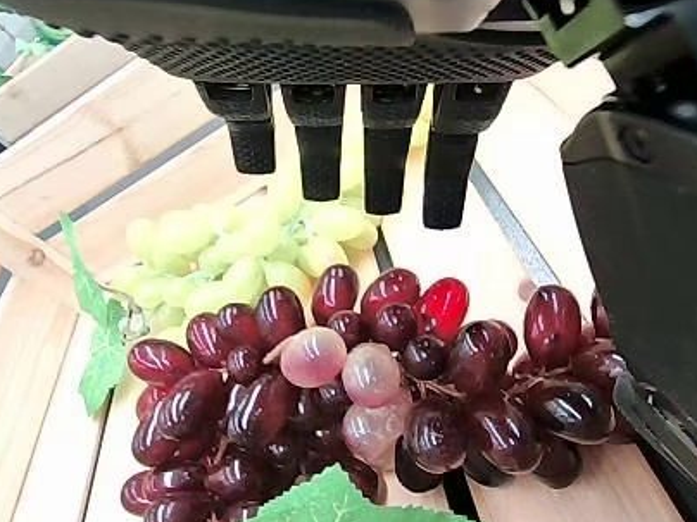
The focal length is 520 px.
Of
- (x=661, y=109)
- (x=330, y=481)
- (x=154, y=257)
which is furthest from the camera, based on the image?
(x=154, y=257)

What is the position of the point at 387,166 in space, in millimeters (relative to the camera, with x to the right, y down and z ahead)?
(11, -28, 152)

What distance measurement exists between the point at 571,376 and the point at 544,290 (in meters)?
0.033

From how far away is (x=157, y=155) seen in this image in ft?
1.333

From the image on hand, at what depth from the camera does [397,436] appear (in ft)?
0.645

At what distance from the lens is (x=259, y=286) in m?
0.293

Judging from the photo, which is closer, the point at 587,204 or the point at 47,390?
the point at 587,204

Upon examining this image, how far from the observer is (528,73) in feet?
0.284

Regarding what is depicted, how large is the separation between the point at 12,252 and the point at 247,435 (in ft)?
1.022

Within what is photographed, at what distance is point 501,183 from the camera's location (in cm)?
28.5

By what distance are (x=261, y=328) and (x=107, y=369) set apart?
17.3cm

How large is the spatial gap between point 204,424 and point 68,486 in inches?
6.76

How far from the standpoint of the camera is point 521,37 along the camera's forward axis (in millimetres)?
75

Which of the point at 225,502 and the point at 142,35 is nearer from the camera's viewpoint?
the point at 142,35

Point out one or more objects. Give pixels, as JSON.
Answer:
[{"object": "red grapes", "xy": [354, 405]}]

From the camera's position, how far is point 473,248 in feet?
0.876

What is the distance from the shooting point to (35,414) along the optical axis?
1.146 feet

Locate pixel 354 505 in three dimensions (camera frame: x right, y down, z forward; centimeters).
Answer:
(0.2, 7.6, 16.5)
